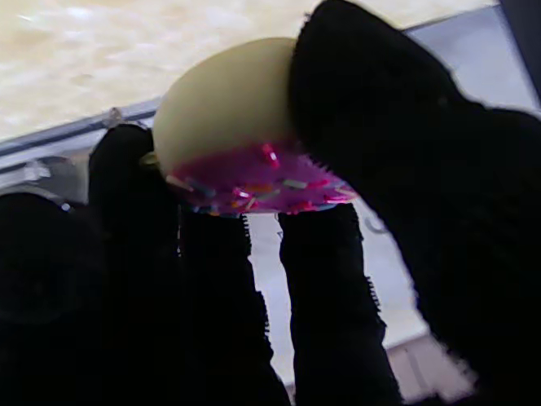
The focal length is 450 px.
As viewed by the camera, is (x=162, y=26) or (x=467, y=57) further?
(x=467, y=57)

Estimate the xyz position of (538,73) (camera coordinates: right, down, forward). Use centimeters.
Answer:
(16.8, -8.1, 27.4)

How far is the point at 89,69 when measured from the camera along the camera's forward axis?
13.81 inches

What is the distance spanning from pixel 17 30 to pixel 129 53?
9.3 cm

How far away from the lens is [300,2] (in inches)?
13.93

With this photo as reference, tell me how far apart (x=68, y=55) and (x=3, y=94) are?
0.074 m

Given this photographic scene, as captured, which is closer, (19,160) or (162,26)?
(162,26)

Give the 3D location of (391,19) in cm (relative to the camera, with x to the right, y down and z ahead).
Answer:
(12.9, -19.6, 46.4)

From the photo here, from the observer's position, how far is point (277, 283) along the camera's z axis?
0.475m

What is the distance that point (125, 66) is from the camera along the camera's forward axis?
0.366m

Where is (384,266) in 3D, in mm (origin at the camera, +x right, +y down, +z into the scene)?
(122, 68, 484)

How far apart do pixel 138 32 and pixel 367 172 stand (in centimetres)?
29.9

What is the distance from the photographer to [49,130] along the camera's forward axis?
1.469 feet

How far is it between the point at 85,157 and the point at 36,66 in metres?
0.158

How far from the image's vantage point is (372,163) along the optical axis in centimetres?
6.6

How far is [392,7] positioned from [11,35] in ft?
1.107

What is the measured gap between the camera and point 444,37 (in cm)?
51.0

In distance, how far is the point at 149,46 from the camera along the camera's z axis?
34.7cm

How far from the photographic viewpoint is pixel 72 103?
0.409 meters
